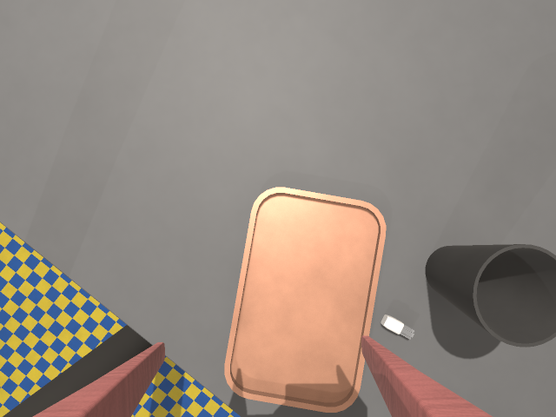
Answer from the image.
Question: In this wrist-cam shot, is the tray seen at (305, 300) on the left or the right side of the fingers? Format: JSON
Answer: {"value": "right"}

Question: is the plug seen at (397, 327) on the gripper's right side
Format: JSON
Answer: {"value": true}

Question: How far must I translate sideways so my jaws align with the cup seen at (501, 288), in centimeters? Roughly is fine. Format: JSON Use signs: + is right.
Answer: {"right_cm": 25}

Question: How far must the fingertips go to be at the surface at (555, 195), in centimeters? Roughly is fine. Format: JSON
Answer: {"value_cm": 41}

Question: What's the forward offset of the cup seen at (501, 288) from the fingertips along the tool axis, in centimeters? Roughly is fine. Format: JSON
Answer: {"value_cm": 16}

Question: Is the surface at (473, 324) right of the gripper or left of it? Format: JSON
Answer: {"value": "right"}

